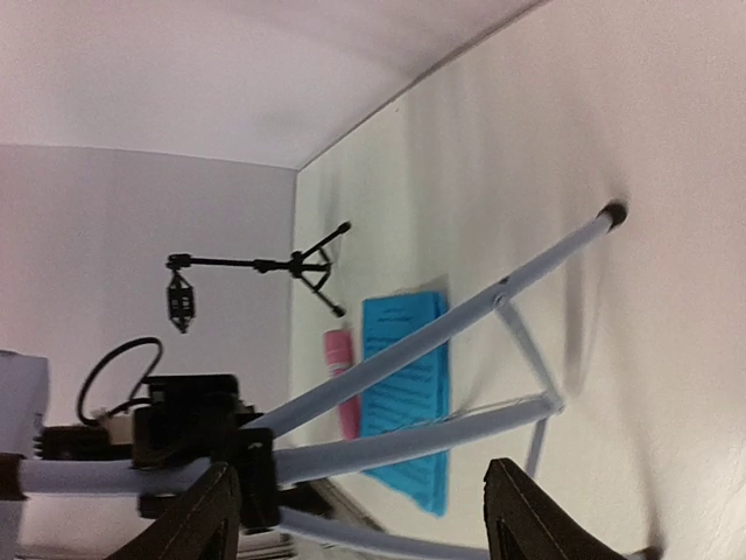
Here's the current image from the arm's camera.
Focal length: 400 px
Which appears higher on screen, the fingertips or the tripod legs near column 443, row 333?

The tripod legs near column 443, row 333 is higher in the camera image.

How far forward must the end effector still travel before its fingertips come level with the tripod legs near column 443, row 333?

The along-axis distance from the fingertips to the tripod legs near column 443, row 333 works out to 11.9 cm.

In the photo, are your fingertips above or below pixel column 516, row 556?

In the photo, the fingertips are above pixel column 516, row 556.

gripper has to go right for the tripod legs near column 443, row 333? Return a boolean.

true

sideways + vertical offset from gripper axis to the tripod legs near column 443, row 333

To line the gripper up with the tripod legs near column 443, row 333 in its own frame, it should move 4.5 cm to the right and 3.3 cm down.

